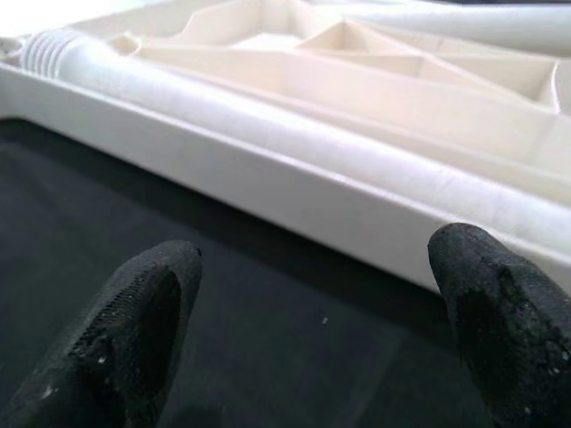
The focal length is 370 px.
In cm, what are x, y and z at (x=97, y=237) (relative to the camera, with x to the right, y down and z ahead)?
(-8.6, 1.1, 17.3)

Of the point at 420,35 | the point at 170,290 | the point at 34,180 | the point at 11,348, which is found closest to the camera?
the point at 170,290

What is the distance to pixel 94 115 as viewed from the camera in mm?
191

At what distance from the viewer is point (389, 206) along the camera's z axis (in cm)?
13.3

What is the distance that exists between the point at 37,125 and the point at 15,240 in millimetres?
100

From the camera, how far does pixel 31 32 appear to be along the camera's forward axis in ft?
0.711

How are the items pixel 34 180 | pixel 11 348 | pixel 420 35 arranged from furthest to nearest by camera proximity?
1. pixel 420 35
2. pixel 34 180
3. pixel 11 348

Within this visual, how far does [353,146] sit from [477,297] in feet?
0.304

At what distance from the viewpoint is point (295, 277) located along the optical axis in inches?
6.03

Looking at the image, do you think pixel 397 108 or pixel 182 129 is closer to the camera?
pixel 182 129

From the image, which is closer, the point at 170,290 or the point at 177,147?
the point at 170,290

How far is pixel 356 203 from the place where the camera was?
13.9 cm

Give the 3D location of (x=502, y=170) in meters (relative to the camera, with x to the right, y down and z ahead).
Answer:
(0.091, -0.018, 0.159)

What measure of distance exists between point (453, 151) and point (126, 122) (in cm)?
15.1

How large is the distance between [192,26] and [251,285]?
0.913 feet

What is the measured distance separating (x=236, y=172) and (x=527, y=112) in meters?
0.164

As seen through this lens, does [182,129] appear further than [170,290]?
Yes

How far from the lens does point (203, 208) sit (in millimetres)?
185

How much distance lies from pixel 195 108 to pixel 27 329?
111mm

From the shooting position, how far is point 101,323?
61mm

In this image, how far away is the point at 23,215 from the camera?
0.595ft

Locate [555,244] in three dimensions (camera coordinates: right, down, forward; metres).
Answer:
(0.091, 0.010, 0.127)

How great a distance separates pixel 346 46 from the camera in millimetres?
310
